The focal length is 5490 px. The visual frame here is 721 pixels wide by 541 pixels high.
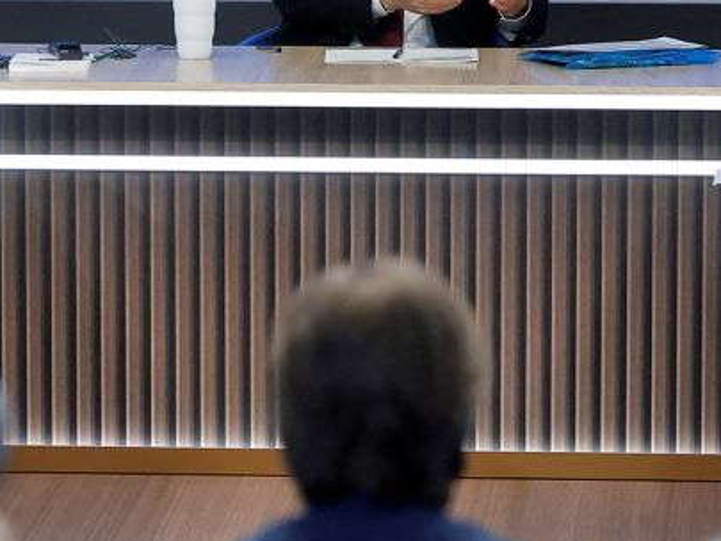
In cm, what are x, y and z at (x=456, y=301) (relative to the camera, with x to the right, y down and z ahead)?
(9, 3, 493)

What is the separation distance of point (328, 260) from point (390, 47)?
0.73 meters

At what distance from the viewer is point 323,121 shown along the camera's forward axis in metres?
9.94

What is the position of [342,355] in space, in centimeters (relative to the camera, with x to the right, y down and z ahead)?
(-2, 7, 472)

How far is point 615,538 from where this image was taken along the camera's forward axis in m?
9.42

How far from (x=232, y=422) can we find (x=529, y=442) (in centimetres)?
55

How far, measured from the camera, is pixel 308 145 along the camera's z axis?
32.6 ft

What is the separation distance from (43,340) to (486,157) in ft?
3.01

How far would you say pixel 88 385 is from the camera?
1023cm

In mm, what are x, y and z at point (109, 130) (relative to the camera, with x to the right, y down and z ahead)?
(-457, -254, 9983)

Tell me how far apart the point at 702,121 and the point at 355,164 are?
64cm

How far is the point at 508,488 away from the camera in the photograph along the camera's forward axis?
10.0 meters

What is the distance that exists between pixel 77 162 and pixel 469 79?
2.52 ft

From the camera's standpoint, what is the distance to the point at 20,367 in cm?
1022

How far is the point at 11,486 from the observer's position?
396 inches

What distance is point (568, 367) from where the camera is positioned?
10.1 metres

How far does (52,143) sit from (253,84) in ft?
1.68

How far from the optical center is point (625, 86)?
9602mm
